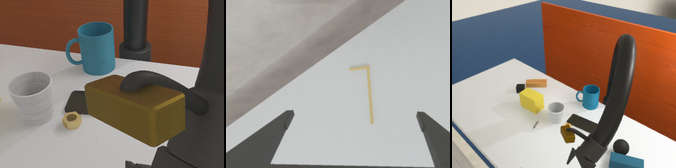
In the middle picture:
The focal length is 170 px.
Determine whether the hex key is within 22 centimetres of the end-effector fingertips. yes
